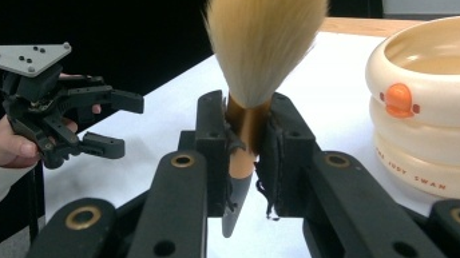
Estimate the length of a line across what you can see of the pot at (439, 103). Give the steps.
Actual size ≈ 12.7 cm
Edge pixels: (431, 20), (431, 194)
Size in pixels = 194 - 20 = 174 px
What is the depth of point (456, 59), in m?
0.220
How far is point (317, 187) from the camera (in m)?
0.070
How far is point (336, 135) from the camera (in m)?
0.293
